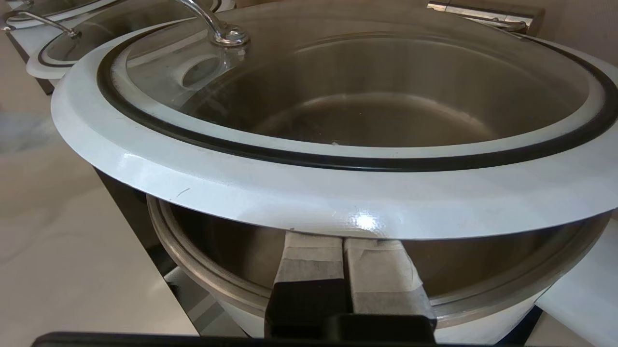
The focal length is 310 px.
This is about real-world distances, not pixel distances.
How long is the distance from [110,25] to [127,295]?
0.466 m

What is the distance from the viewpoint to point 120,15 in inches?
21.17

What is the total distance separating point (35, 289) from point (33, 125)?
0.411 meters

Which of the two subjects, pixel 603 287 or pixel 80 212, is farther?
pixel 80 212

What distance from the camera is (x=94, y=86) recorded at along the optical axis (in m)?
0.143

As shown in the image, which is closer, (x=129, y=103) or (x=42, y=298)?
(x=129, y=103)

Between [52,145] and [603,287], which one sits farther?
[52,145]

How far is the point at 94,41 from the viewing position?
19.40 inches

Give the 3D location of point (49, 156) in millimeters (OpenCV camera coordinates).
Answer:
(-409, -28, 486)

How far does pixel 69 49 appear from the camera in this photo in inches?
17.90

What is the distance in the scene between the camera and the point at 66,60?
0.439m

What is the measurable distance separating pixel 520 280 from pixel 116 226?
1.258 ft

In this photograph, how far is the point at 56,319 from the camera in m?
0.281

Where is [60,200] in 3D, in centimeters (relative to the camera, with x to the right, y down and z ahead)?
(-32.4, 3.4, 40.3)

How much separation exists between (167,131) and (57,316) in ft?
0.933

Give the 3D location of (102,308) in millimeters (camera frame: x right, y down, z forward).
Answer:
(-189, 122, 281)

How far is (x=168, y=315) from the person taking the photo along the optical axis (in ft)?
0.877

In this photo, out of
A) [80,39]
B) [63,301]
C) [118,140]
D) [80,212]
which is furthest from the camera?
[80,39]

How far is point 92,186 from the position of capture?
16.32 inches

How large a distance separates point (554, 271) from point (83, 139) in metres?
0.193

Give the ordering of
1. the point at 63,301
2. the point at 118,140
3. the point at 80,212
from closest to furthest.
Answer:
the point at 118,140
the point at 63,301
the point at 80,212

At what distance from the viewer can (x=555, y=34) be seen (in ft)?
0.951

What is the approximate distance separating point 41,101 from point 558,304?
870mm
